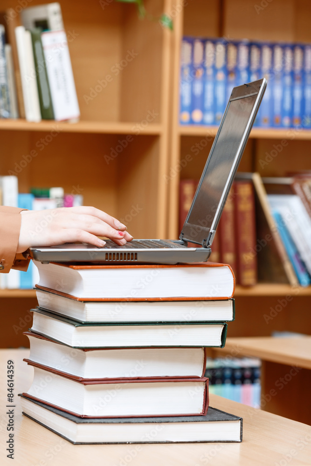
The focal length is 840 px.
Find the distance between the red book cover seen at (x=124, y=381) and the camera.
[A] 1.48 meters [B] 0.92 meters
B
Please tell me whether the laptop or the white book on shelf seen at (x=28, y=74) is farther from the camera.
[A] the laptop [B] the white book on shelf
B
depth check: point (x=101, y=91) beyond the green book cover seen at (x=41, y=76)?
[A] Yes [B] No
A
